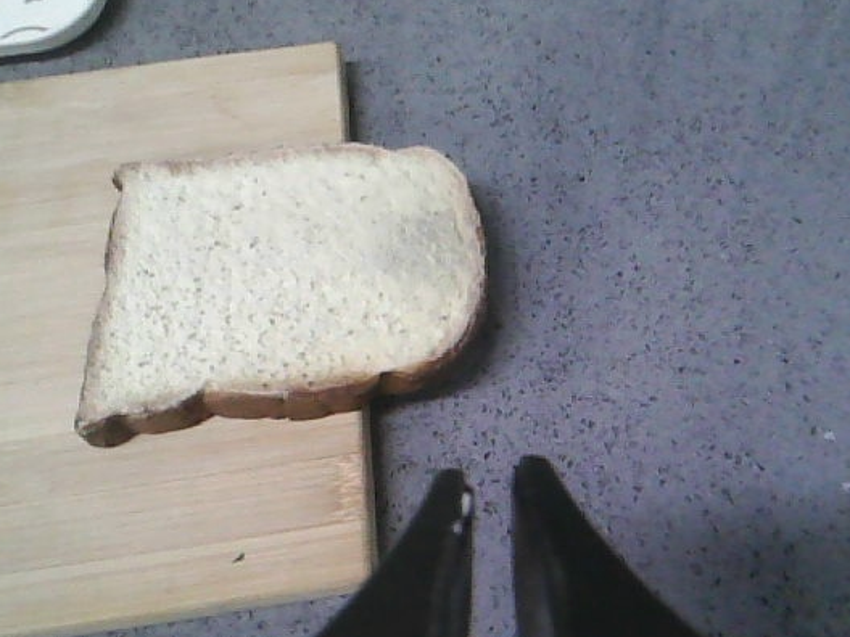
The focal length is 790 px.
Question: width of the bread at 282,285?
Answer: 138 millimeters

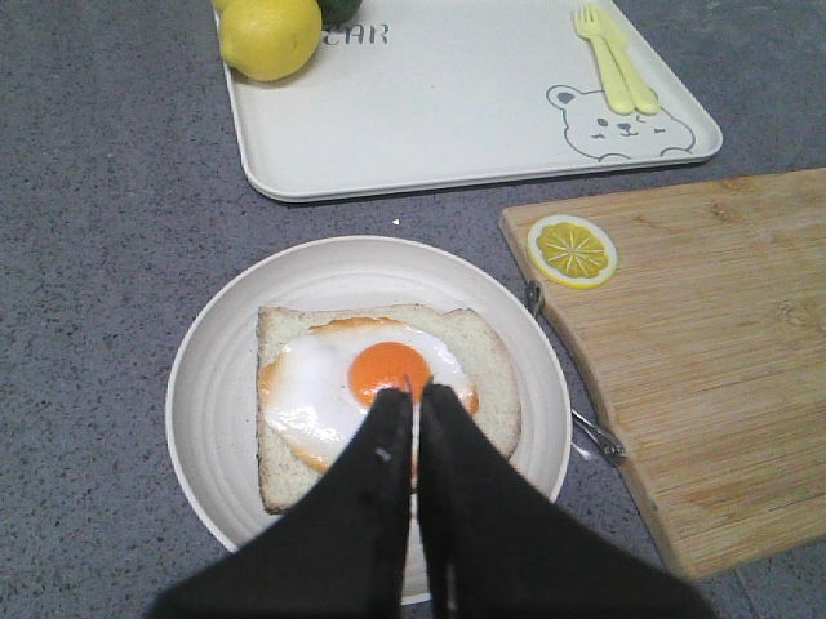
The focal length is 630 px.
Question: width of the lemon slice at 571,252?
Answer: 59 millimeters

